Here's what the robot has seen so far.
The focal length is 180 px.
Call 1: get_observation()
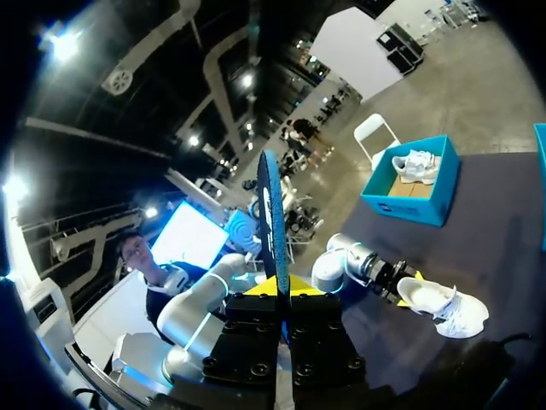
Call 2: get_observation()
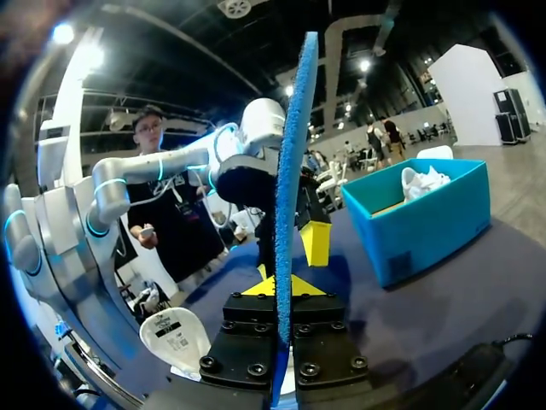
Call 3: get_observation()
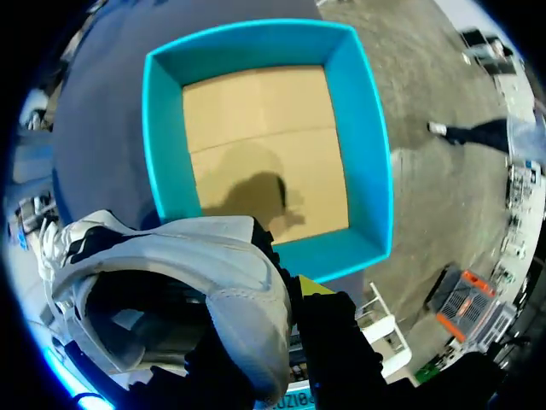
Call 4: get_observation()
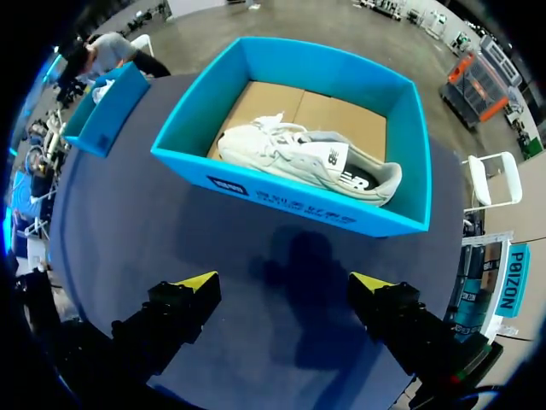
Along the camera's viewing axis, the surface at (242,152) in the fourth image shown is 0.8 feet out.
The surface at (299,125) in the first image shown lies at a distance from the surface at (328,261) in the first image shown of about 16.8 feet.
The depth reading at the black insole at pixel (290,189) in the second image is 0.2 feet.
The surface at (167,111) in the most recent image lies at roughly 1.2 feet from the camera.
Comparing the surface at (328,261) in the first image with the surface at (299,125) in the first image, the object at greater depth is the surface at (299,125) in the first image.
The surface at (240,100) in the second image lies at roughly 18.1 feet from the camera.
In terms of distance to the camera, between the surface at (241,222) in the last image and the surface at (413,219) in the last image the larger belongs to the surface at (241,222) in the last image.
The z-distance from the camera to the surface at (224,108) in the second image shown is 18.4 feet.
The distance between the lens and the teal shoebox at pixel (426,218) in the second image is 0.7 feet.
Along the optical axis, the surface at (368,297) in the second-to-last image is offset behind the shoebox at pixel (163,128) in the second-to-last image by 4.4 feet.
